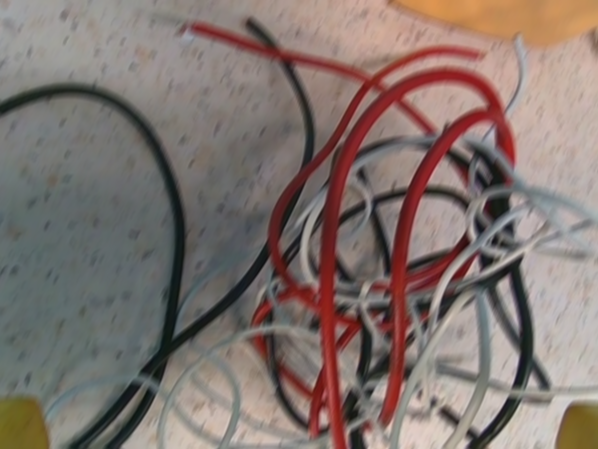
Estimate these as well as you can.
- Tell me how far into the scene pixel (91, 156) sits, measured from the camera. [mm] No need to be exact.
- 165 mm.
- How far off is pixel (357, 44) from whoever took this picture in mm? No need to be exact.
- 222 mm.
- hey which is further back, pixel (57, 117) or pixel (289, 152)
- Pixel (289, 152).
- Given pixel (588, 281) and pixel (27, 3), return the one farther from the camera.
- Pixel (588, 281).
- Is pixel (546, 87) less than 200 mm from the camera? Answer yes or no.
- No.
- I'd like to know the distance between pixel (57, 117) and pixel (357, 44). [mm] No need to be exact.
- 124 mm.
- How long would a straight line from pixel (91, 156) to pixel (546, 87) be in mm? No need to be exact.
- 229 mm.
